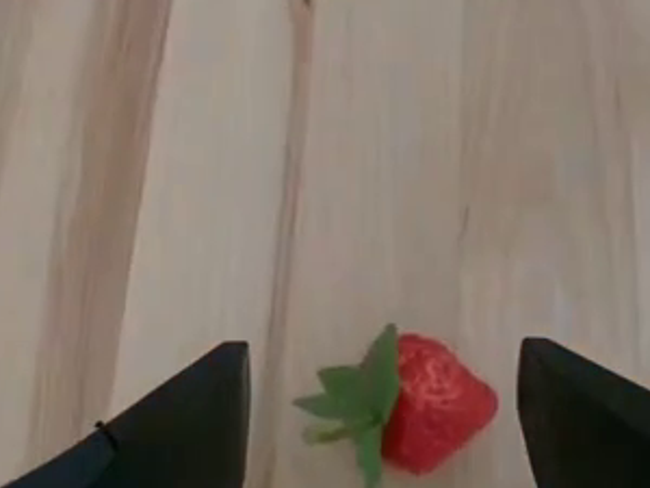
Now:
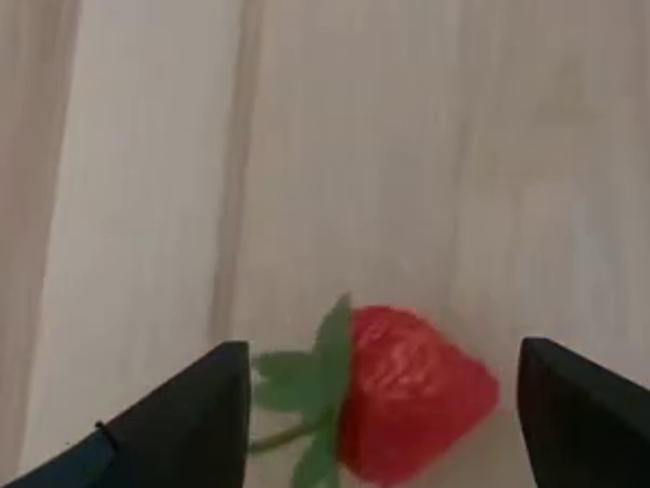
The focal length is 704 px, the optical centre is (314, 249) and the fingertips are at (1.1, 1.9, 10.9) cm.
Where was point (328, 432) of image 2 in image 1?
[376, 428]
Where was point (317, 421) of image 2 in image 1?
[367, 420]
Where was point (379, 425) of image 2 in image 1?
[415, 422]
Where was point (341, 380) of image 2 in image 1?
[388, 385]
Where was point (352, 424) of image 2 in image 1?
[395, 421]
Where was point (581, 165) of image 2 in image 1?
[554, 227]
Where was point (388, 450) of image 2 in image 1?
[420, 443]
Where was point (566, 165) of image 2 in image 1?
[543, 227]
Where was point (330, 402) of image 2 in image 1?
[379, 405]
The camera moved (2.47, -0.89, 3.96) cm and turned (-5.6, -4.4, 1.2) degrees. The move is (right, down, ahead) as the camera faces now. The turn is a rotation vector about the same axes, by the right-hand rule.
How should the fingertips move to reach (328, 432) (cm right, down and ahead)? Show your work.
In image 1: (376, 428)
Lens distortion: small
Without the rotation = (376, 428) rotated by (5.6, 4.4, -1.2) degrees = (432, 356)
Disparity in x = 432 - 328 = 104 px
Pixels from centre = 432 - 314 = 118 px
Depth = (focal length × move right - pixels from centre × move ahead) / disparity = (704 × 2.47 - 118 × 3.96) / 104 = (1738.88 - 467.28) / 104 = 1271.6 / 104 = 12.2 cm
Right of the camera = (x - centre x) × depth / focal length = (328 - 314) × 12.2 / 704 = 0.2 cm
Down from the camera = (y - centre y) × depth / focal length = (432 - 249) × 12.2 / 704 = 3.2 cm
Offset = (right, down, depth) - fingertips = (0.2, 3.2, 12.2) - (1.1, 1.9, 10.9) = (-0.9, 1.3, 1.3) cm
Between the fingers? maybe
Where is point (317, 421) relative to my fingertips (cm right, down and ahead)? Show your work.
In image 1: (367, 420)
Lens distortion: small
Without the rotation = (367, 420) rotated by (5.6, 4.4, -1.2) degrees = (423, 348)
Disparity in x = 423 - 317 = 106 px
Pixels from centre = 423 - 314 = 109 px
Depth = (focal length × move right - pixels from centre × move ahead) / disparity = (704 × 2.47 - 109 × 3.96) / 106 = (1738.88 - 431.64) / 106 = 1307.24 / 106 = 12.3 cm
Right of the camera = (x - centre x) × depth / focal length = (317 - 314) × 12.3 / 704 = 0.1 cm
Down from the camera = (y - centre y) × depth / focal length = (421 - 249) × 12.3 / 704 = 3.0 cm
Offset = (right, down, depth) - fingertips = (0.1, 3.0, 12.3) - (1.1, 1.9, 10.9) = (-1.0, 1.1, 1.4) cm
Between the fingers? maybe
